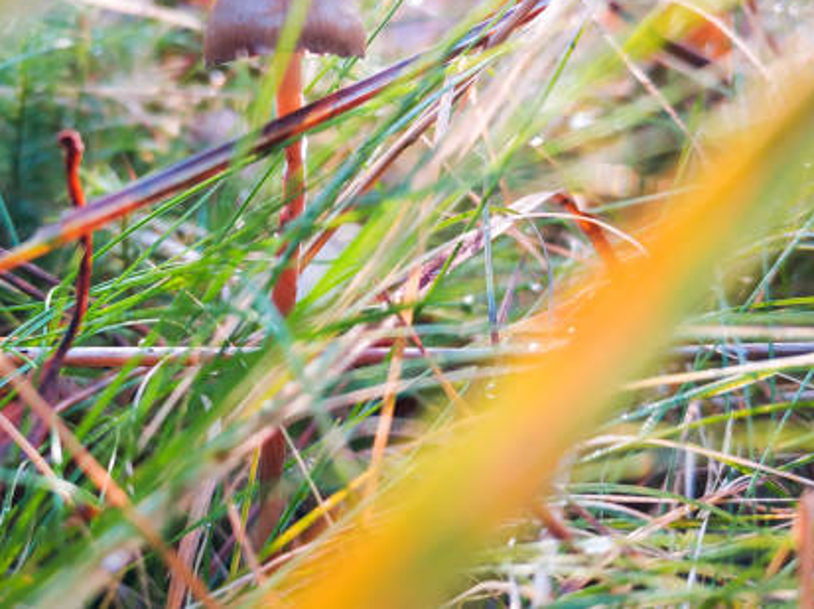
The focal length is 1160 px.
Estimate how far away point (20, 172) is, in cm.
20.9
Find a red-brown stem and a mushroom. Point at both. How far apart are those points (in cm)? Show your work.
Red-brown stem: pixel (282, 298), depth: about 14.3 cm
Mushroom: pixel (259, 34), depth: about 14.9 cm
Offset across the image: about 3.4 cm
Depth offset = 14.9 - 14.3 = 0.6 cm
Total distance = sqrt(offset across the image^2 + depth offset^2) = sqrt(3.4^2 + 0.6^2) = 3.5 cm
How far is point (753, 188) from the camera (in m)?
0.09
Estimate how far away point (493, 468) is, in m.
0.08
